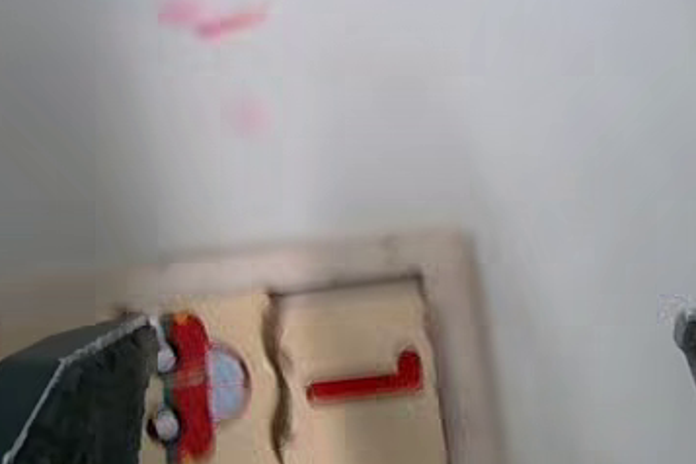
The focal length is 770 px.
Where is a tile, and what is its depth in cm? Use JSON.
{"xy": [365, 439], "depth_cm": 13.6}
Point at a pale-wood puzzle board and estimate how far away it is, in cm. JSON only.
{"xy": [433, 260], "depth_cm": 14.6}
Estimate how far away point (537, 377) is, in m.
0.14
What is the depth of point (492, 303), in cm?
14.4
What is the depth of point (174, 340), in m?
0.14
